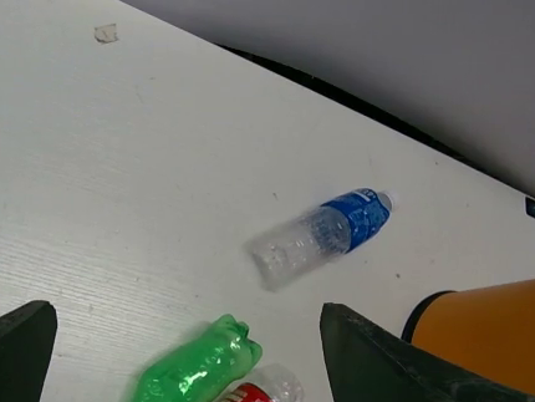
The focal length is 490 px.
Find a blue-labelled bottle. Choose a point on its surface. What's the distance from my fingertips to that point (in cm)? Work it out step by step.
Where the fingertips would meet: pixel (185, 313), depth ≈ 14.9 cm
Blue-labelled bottle: pixel (294, 248), depth ≈ 58.4 cm
Ahead = object depth - fingertip depth = 58.4 - 14.9 = 43.5 cm
Right of the fingertips ≈ 11.4 cm
Down from the fingertips ≈ -2.9 cm
Straight-line distance = sqrt(ahead^2 + right^2 + down^2) = sqrt(43.5^2 + 11.4^2 + (-2.9)^2) = 45.1 cm
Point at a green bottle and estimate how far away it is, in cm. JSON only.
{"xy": [186, 378], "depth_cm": 45.0}
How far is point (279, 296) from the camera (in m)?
0.56
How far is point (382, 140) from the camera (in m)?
0.69
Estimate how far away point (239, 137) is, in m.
0.59
